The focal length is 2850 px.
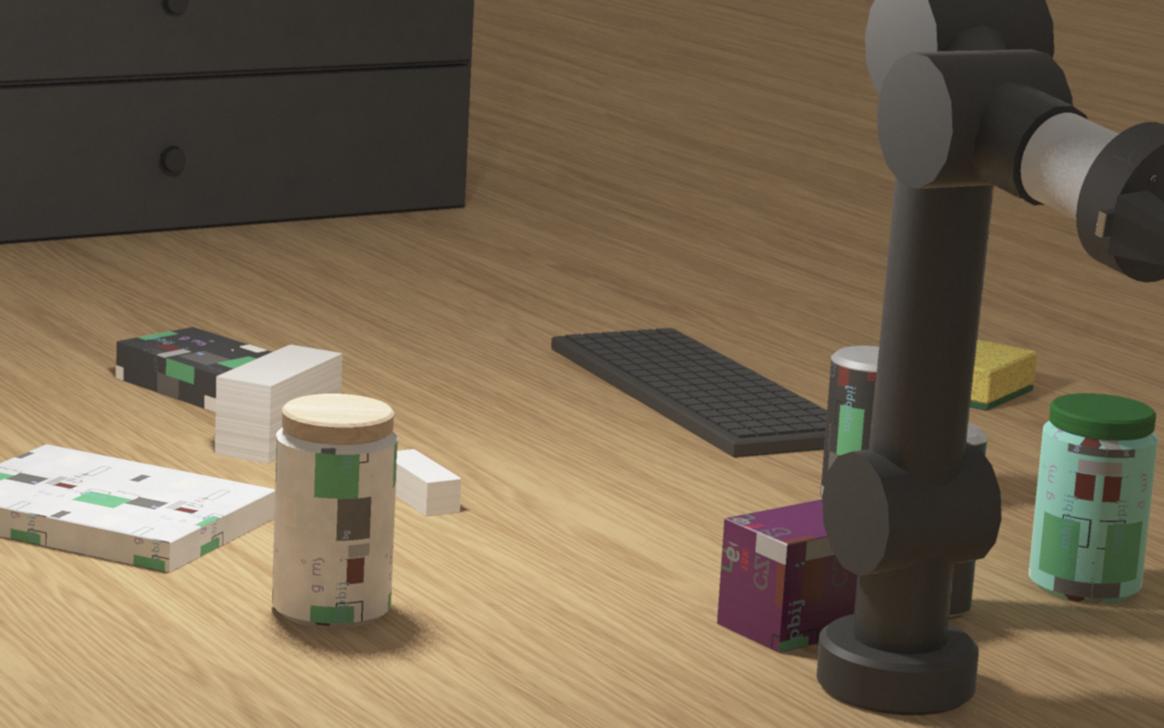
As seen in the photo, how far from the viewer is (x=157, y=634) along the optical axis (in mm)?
1895

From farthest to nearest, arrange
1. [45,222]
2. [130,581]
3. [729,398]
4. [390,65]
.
[390,65] > [45,222] > [729,398] > [130,581]

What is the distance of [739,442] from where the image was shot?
2.363m

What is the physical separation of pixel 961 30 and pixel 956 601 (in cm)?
46.9

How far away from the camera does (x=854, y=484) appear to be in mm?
1823

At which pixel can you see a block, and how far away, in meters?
(426, 484), 2.163 meters

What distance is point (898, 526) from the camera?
179.3 centimetres

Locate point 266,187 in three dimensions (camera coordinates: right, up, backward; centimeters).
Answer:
(-34.4, 19.2, -311.1)

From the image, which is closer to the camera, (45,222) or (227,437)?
(227,437)

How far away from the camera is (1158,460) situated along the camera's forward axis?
242.6 centimetres

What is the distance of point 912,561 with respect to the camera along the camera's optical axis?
181.9 cm

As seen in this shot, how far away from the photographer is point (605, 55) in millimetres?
4446

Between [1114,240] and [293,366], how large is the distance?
0.942m

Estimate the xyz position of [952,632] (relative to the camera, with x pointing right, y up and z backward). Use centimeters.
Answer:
(24.5, -17.8, -188.1)

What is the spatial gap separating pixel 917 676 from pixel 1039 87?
0.394 m

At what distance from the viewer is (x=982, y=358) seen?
2.582 m

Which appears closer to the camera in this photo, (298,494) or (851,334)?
(298,494)

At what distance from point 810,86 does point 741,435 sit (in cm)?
195.3
